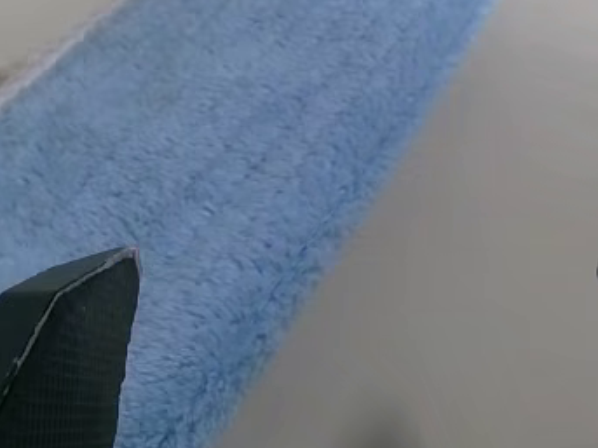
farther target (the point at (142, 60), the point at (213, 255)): The point at (142, 60)
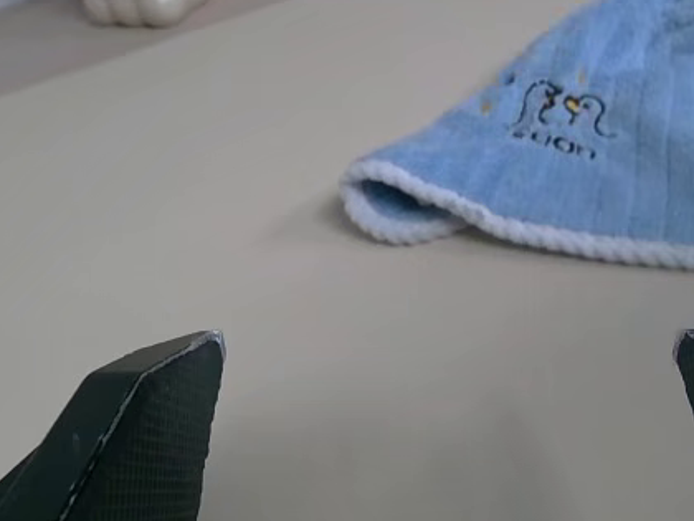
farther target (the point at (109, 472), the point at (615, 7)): The point at (615, 7)
